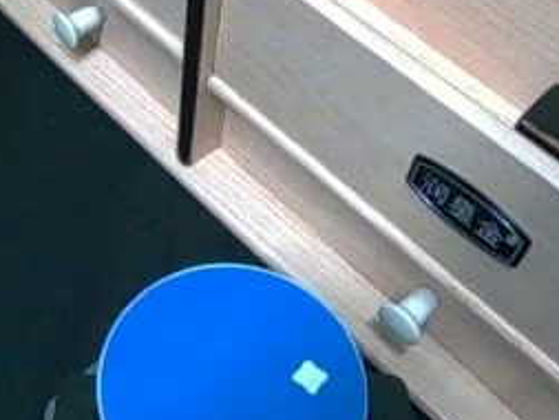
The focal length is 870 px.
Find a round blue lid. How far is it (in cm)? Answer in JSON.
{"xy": [233, 390], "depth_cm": 17.1}
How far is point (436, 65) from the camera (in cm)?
24.5
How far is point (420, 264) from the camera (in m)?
0.207
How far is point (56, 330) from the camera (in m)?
0.237
